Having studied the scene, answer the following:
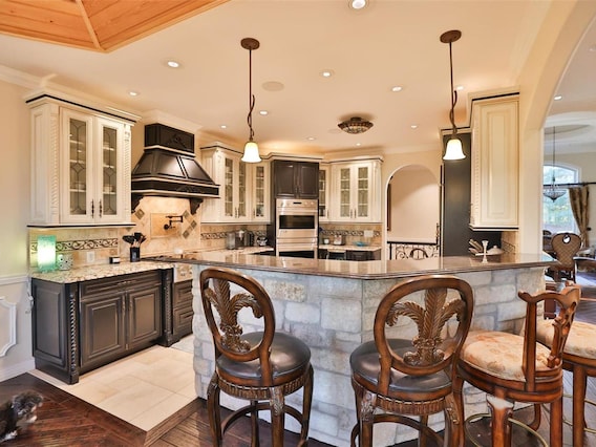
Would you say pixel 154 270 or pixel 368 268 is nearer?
pixel 368 268

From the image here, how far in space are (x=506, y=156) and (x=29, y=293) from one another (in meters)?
4.70

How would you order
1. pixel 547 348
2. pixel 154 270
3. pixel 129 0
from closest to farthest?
1. pixel 547 348
2. pixel 129 0
3. pixel 154 270

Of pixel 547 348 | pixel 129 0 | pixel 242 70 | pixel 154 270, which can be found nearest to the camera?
pixel 547 348

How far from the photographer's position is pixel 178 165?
417cm

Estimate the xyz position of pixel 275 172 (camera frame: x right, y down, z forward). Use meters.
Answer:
(-0.40, -0.92, 5.76)

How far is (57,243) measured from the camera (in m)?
3.31

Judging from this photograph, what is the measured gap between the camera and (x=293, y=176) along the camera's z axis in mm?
5834

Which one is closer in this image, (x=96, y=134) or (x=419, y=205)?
(x=96, y=134)

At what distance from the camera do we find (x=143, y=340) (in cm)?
349

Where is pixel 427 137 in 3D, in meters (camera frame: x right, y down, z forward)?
(2.18, -1.44, 5.31)

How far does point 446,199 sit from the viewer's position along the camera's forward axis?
13.4ft

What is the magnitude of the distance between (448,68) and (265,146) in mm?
3798

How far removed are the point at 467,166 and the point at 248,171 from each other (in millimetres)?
3477

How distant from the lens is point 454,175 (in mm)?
3988

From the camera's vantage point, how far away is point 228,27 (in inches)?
90.0

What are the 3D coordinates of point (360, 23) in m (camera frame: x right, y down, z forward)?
(0.44, -1.40, 2.22)

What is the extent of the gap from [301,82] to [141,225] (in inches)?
105

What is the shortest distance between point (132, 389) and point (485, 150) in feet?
12.5

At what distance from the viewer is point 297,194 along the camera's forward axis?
5.87 m

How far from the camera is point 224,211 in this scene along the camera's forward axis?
5.11 meters

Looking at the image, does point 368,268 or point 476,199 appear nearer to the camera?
point 368,268

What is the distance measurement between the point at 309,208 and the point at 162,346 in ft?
10.9
